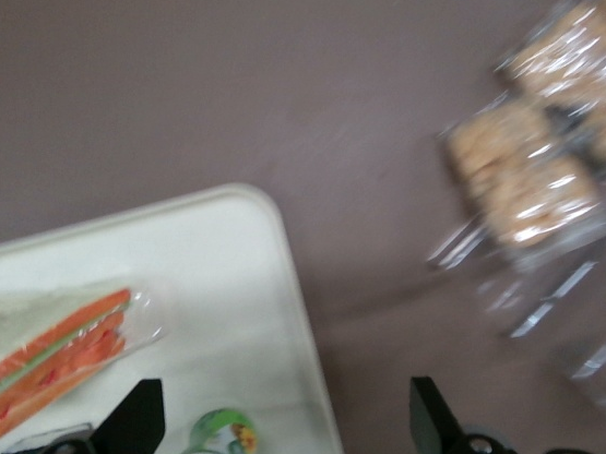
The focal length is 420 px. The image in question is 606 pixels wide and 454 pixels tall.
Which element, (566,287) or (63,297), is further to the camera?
(566,287)

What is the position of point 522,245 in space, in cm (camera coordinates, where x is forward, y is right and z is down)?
(26.3, 14.0, 1.2)

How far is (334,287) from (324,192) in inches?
2.87

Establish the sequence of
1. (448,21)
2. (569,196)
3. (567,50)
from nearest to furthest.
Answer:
1. (569,196)
2. (567,50)
3. (448,21)

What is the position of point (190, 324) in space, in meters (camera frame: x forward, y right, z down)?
(0.321, -0.085, 0.075)

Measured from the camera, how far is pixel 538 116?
0.29m

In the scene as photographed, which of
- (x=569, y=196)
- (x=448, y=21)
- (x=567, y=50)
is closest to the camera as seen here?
(x=569, y=196)

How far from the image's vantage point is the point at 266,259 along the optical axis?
31.9 centimetres

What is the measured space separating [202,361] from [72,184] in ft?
0.55

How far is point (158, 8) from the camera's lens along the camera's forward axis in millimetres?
320

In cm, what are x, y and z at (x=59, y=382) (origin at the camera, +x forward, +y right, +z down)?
(26.7, -15.4, 9.9)

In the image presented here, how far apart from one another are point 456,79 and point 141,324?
0.30 metres

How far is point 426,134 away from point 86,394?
1.074 ft

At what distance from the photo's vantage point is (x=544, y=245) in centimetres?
26.2

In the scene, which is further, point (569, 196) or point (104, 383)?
point (104, 383)

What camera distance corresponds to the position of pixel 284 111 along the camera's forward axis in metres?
0.32

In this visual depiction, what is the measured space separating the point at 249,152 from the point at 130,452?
0.781 feet

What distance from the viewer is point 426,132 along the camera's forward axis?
0.32 meters

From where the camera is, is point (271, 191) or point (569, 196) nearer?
point (569, 196)

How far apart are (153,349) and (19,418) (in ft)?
0.31

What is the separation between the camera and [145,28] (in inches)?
12.61

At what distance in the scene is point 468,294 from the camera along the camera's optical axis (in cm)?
31.8

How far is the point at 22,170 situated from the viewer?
324 mm
